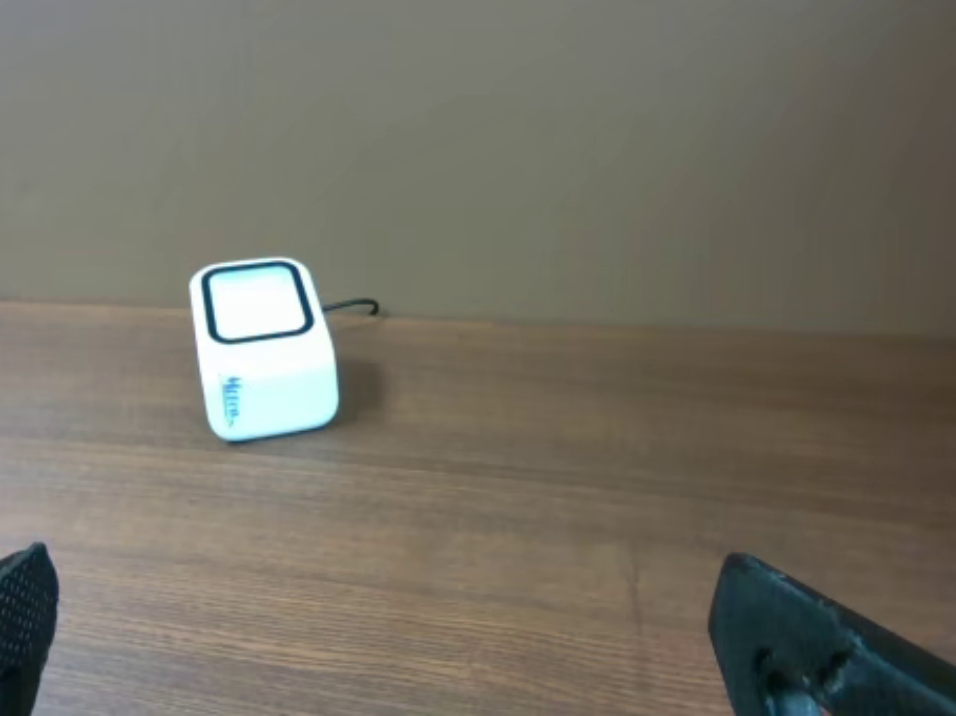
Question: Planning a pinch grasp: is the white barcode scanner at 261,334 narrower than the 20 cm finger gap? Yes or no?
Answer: yes

